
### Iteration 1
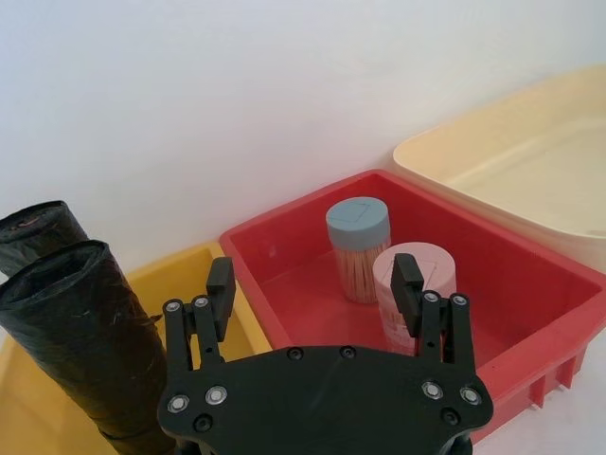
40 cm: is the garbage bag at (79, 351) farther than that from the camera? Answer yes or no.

No.


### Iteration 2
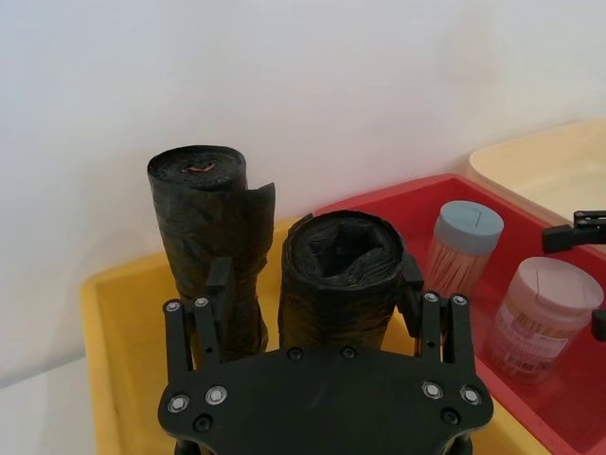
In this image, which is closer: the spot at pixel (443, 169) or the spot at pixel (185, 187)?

The spot at pixel (185, 187).


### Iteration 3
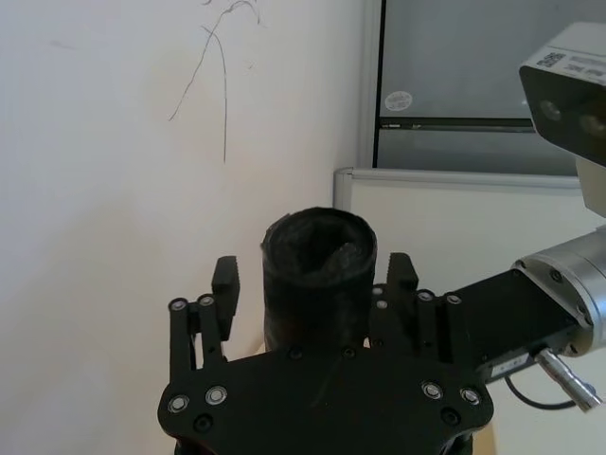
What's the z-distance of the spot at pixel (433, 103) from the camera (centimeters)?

Approximately 90.6 cm.

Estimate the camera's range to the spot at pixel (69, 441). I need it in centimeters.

Approximately 21.8 cm.

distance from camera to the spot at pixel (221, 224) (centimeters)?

Approximately 37.0 cm.

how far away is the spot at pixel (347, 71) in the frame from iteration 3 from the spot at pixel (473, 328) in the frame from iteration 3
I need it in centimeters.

Approximately 73.1 cm.

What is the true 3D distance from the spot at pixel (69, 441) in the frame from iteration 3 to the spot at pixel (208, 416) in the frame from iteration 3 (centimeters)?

Approximately 16.3 cm.

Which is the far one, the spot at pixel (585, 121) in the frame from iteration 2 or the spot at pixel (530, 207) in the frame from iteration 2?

The spot at pixel (585, 121) in the frame from iteration 2.

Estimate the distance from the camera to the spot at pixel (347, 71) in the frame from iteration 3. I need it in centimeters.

Approximately 79.4 cm.

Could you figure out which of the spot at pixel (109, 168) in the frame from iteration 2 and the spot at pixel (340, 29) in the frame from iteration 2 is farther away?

The spot at pixel (340, 29) in the frame from iteration 2.

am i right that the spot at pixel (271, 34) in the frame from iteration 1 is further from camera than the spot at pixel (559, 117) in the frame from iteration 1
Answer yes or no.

No.

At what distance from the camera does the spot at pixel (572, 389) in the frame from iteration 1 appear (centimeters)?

Approximately 24.3 cm.

